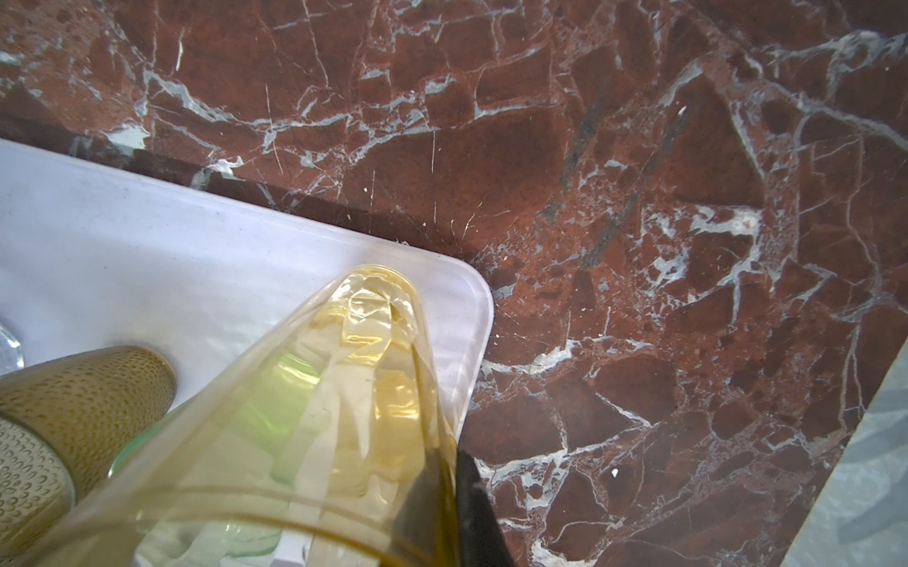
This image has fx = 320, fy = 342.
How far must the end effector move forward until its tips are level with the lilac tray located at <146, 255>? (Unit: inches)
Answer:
roughly 4.5 in
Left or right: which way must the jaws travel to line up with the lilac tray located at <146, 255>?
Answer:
left
